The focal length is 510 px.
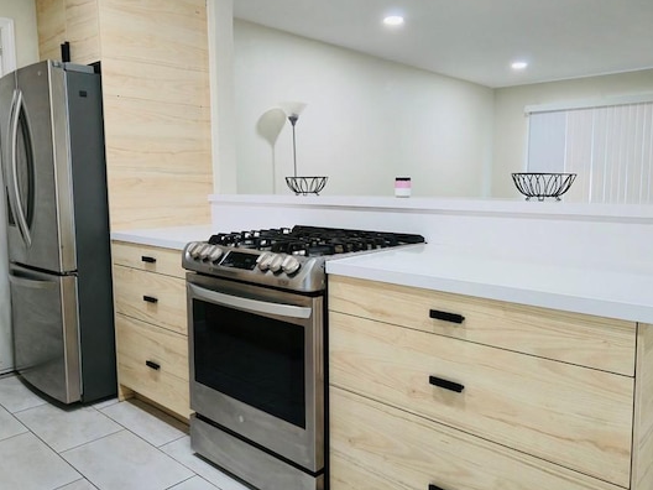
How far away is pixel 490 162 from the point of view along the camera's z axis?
6891mm

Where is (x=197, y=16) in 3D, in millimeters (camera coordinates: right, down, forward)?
(-745, -1320, 2938)

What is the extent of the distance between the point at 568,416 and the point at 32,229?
261cm

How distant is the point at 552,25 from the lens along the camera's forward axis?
4.05 metres

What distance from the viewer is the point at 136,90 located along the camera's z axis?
2716 millimetres

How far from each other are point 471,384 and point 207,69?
2.45 m

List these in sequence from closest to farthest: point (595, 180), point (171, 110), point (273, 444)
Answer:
point (273, 444)
point (171, 110)
point (595, 180)

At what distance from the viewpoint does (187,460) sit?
215 centimetres

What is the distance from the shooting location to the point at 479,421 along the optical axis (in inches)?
52.0

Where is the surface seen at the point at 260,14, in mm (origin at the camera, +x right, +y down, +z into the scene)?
(-488, -1712, 3753)

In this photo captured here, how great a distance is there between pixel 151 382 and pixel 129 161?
1.15 meters

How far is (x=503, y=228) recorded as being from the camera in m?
1.86

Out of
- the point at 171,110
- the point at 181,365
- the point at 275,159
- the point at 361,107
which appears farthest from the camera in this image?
the point at 361,107

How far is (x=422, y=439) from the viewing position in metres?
1.45

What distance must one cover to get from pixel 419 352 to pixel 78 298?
1917mm

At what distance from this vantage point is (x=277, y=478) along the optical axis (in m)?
1.80

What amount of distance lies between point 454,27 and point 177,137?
253 centimetres

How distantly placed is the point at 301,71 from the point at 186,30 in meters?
1.57

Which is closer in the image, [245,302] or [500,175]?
[245,302]

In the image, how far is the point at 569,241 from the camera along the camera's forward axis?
1.70 metres

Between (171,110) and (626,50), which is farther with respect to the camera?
(626,50)

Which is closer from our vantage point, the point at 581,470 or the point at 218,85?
the point at 581,470

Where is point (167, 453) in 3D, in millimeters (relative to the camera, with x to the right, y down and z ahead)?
(-674, 885, 2209)
